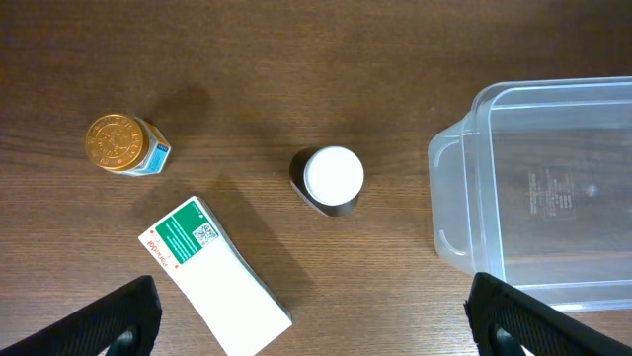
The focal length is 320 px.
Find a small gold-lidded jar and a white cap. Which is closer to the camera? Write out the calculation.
Small gold-lidded jar: pixel (128, 148), depth ≈ 21.4 cm
White cap: pixel (334, 171), depth ≈ 16.0 cm
Depths: 16.0 < 21.4
Answer: white cap
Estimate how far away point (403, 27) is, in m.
0.29
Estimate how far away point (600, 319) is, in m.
0.28
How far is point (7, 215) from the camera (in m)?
0.25
